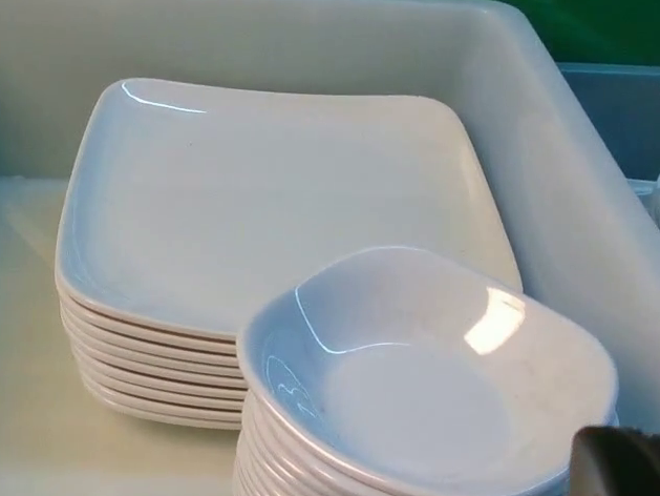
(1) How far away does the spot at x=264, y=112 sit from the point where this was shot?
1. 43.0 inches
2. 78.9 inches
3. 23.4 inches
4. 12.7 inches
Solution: 3
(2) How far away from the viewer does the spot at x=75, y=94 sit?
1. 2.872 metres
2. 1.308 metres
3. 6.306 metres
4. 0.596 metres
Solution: 4
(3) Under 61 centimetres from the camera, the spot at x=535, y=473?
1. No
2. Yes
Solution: 2
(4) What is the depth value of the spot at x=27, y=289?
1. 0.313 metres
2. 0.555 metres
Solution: 2
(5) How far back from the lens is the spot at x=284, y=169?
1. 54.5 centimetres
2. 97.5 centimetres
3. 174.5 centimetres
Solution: 1
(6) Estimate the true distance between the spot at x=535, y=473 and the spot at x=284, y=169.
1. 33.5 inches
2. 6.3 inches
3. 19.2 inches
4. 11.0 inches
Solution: 4
